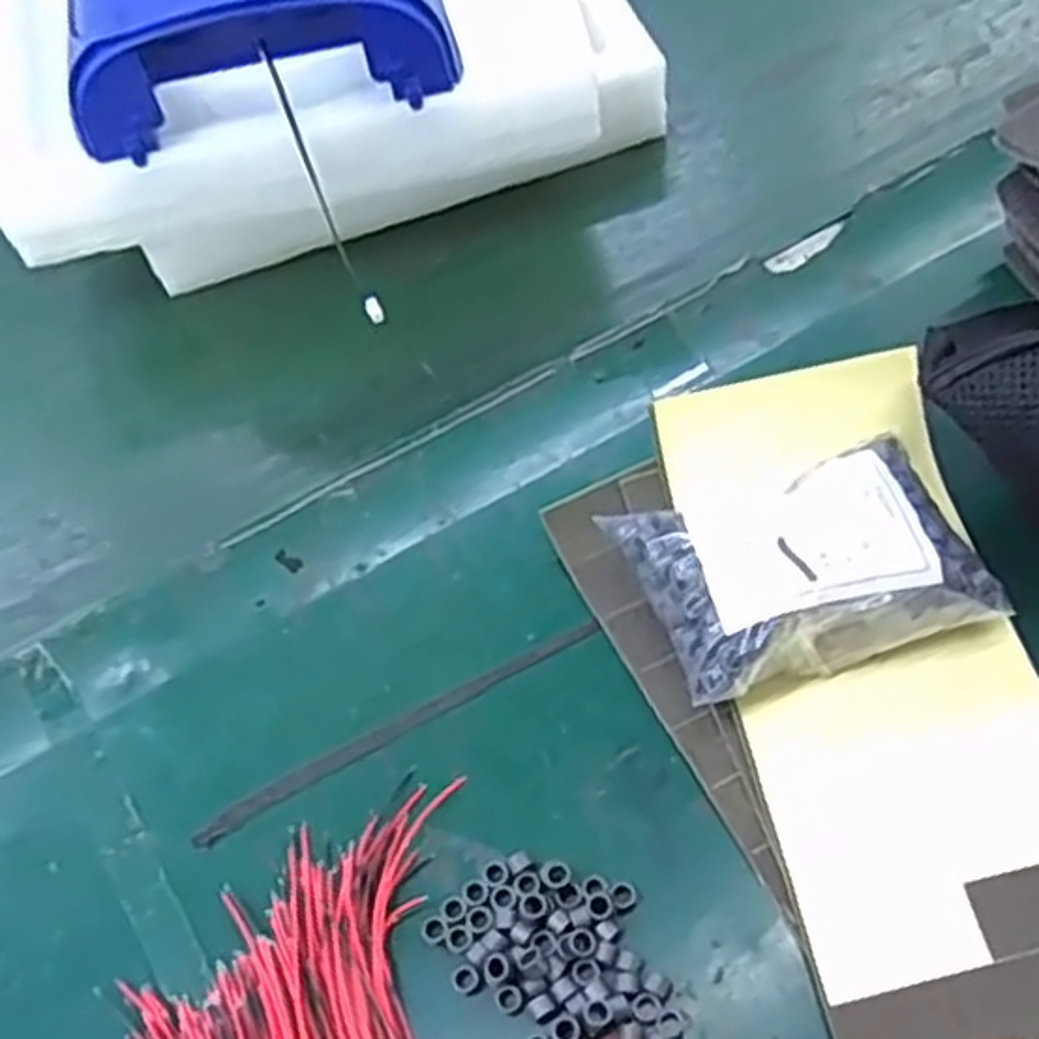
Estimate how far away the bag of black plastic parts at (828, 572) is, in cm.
45.5
